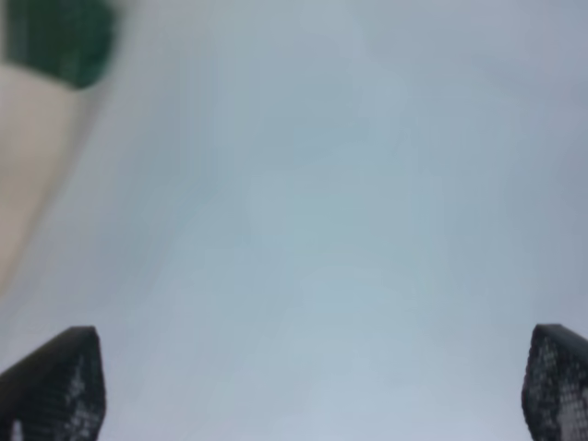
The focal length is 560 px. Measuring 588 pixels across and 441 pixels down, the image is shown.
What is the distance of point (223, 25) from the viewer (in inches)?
9.05

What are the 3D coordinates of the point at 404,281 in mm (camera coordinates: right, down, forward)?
(47, 26, 237)

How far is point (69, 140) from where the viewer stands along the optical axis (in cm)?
24.8

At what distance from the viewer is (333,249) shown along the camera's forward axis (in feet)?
0.78

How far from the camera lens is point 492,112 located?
0.733ft

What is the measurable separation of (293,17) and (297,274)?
0.11 metres

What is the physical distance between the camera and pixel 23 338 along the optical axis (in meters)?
0.27

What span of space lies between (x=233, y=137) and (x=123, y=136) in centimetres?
4.8

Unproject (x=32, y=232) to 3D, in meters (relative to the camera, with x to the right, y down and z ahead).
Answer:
(-0.119, 0.005, 0.258)

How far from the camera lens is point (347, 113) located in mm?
230

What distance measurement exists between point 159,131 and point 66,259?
7.4cm

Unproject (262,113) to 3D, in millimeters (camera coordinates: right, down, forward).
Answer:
(-13, -45, 233)

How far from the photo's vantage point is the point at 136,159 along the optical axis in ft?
0.80

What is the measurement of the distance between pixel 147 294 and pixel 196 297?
0.02 metres

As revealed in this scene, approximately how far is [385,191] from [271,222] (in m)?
0.05

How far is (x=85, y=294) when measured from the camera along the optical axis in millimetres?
257

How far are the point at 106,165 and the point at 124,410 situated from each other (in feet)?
0.37

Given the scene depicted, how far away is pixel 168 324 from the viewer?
0.824 ft
